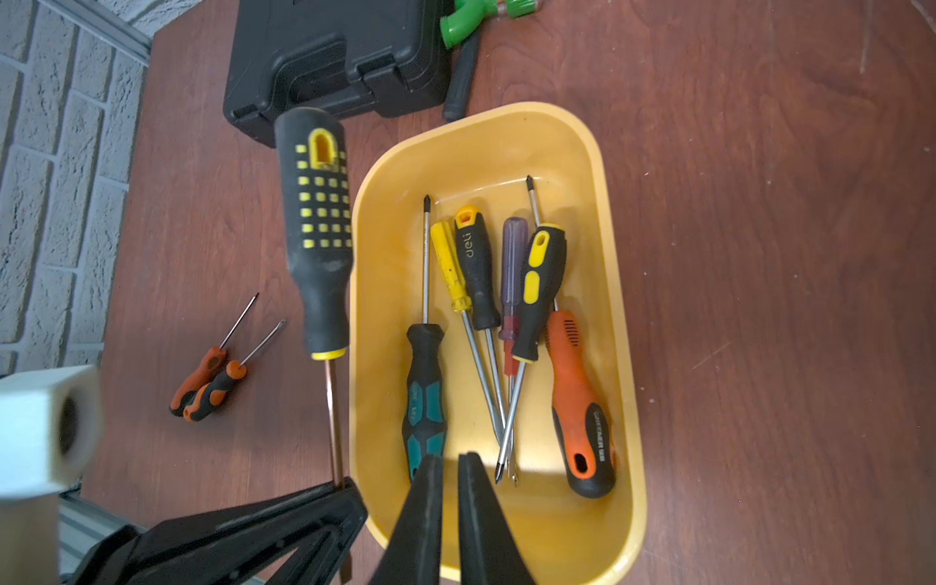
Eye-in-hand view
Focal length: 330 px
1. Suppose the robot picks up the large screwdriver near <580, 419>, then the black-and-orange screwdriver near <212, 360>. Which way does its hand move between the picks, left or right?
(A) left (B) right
(A) left
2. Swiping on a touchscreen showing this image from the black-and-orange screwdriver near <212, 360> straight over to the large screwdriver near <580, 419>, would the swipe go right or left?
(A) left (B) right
(B) right
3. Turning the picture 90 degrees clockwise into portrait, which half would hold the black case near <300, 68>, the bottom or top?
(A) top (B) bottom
(A) top
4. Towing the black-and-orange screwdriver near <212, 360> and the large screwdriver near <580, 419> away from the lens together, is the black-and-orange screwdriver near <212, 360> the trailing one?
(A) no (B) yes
(A) no
